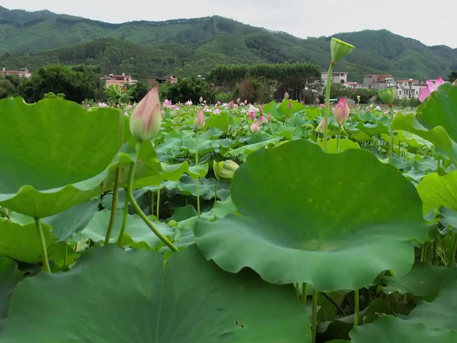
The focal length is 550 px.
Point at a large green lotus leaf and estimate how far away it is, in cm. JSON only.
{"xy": [315, 218], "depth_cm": 122.7}
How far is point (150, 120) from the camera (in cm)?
110.1
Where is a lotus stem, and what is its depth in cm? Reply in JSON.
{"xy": [117, 180], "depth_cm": 113.4}
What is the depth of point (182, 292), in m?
1.110
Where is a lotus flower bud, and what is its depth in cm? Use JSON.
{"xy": [147, 116], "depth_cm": 110.0}
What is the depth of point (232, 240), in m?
1.111
